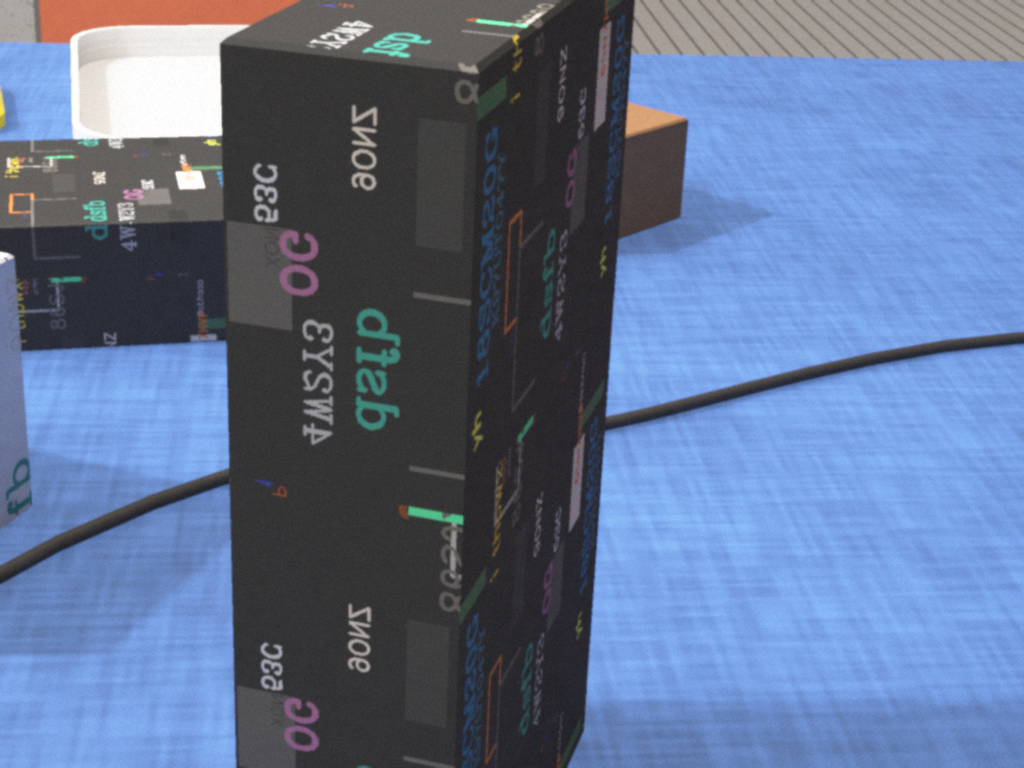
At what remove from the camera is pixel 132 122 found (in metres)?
0.762

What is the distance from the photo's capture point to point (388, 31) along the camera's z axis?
0.245m

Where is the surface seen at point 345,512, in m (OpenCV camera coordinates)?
(-0.024, 0.018, 0.261)

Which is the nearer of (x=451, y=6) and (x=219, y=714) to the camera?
(x=451, y=6)

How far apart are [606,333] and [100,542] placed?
165mm

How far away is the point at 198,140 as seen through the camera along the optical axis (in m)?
0.613

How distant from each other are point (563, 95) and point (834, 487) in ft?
0.770

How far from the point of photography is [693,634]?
41.3 cm

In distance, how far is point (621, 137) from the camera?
32.1cm

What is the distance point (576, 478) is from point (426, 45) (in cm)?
11.1

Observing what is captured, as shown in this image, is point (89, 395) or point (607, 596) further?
point (89, 395)

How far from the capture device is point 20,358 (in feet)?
1.436

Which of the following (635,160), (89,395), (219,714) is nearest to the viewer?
(219,714)

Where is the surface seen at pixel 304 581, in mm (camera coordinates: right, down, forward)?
(-31, 29, 267)

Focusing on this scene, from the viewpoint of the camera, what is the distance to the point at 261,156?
24.3 cm

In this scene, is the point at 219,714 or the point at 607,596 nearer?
the point at 219,714

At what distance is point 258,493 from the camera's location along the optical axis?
10.38 inches

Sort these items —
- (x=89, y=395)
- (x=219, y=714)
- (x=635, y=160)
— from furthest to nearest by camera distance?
(x=635, y=160), (x=89, y=395), (x=219, y=714)

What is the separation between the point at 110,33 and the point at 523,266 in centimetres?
63.4

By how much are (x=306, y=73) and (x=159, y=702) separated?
0.185 m

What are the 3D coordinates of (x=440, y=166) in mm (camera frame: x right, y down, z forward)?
(-9, -28, 236)

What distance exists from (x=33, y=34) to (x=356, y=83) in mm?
1596

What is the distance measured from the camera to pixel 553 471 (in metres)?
0.308
